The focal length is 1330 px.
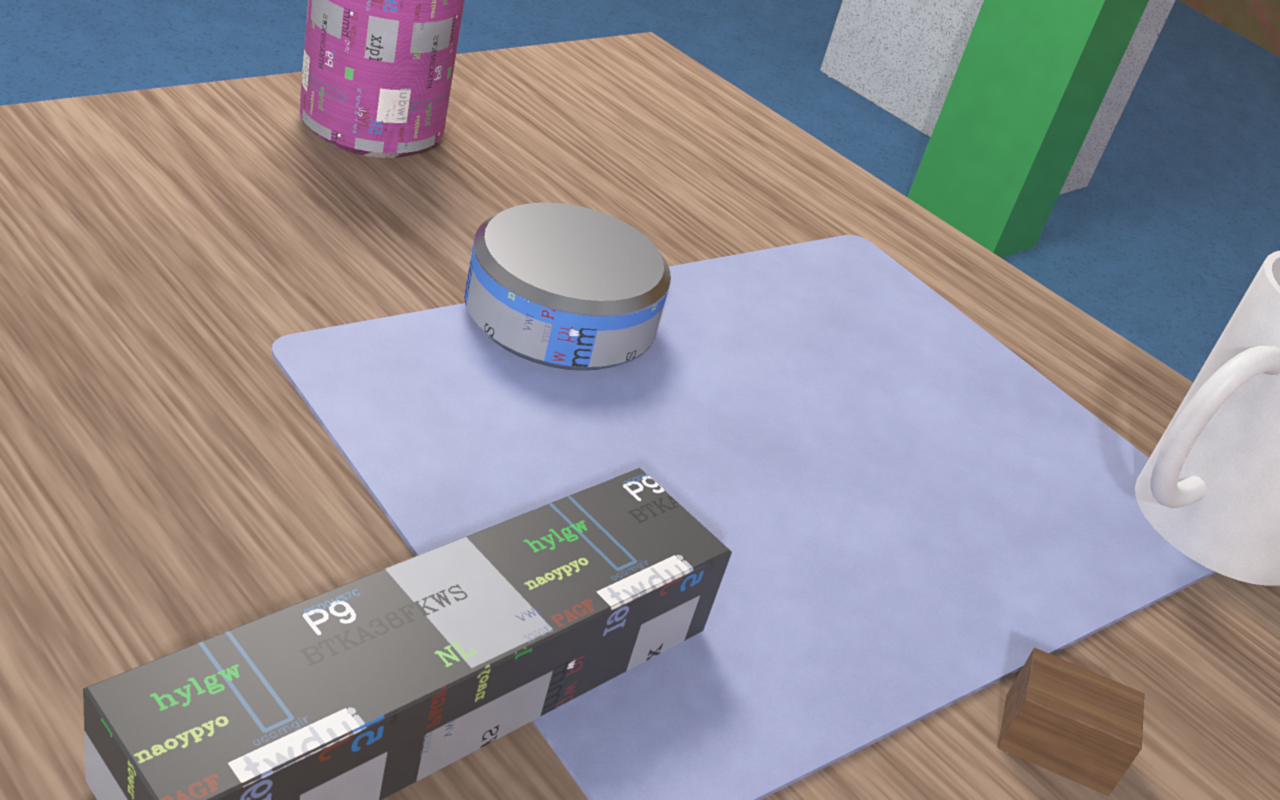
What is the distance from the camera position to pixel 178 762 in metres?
0.318

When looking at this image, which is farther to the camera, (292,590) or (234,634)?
(292,590)

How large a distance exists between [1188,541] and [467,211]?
35.5cm

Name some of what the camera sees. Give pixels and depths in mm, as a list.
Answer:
- block (1072,721): 422 mm
- box (411,658): 360 mm

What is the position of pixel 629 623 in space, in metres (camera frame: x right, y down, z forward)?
(-0.003, 0.068, 0.406)

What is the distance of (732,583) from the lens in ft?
1.542

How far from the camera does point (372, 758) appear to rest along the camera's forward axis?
35.0 centimetres

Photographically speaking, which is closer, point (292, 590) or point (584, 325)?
point (292, 590)

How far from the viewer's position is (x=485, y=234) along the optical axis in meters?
0.554

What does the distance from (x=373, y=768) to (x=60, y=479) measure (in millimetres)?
165

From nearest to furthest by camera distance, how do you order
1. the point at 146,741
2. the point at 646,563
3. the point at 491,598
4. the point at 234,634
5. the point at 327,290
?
the point at 146,741 → the point at 234,634 → the point at 491,598 → the point at 646,563 → the point at 327,290

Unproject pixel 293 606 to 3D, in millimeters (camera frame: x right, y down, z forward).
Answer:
(-95, 57, 365)

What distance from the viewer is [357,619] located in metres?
0.367

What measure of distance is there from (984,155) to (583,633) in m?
1.822

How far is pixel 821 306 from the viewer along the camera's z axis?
64.1 cm

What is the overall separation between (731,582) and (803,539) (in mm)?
42

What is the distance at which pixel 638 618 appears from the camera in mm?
408

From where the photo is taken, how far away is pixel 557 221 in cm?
57.6
